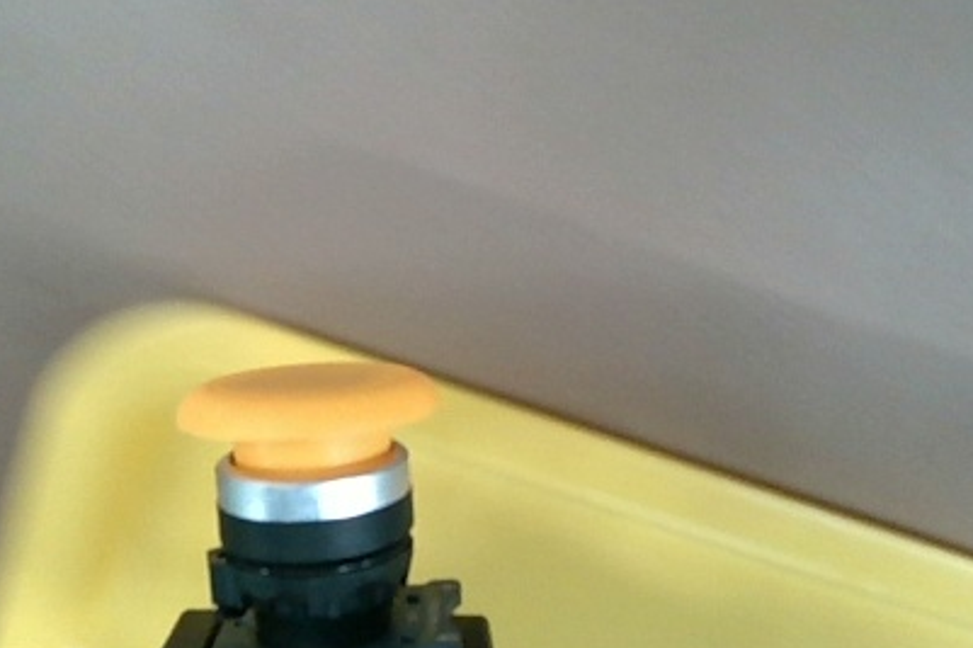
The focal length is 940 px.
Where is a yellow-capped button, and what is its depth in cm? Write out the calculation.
Pixel: (316, 421)
Endpoints: (178, 421), (413, 421)
Apparent size = 413 - 178 = 235 px
Actual size ≈ 3.5 cm
Distance = focal length × actual size / apparent size = 940 × 3.5 / 235 = 14.0 cm
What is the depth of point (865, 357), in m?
0.23
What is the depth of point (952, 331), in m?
0.23
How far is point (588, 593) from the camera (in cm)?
23.7
